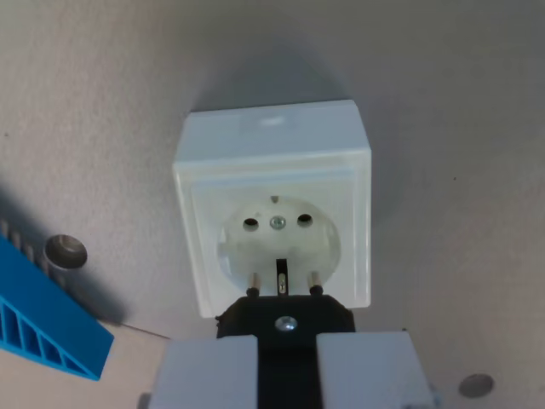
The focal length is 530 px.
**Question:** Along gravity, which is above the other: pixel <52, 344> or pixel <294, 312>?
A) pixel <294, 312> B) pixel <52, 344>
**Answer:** A

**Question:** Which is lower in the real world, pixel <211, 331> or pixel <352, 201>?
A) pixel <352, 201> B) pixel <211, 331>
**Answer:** B

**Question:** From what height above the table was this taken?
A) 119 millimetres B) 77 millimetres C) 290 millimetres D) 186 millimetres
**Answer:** D

